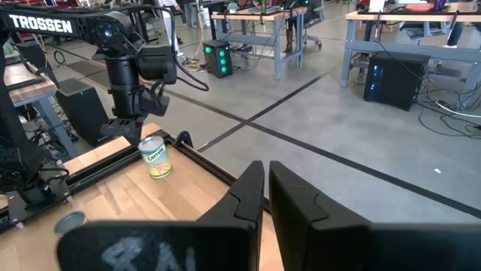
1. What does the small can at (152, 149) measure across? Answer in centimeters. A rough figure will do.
6 centimeters
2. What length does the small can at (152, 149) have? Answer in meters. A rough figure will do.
0.12 meters
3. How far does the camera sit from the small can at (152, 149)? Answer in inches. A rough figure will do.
25 inches
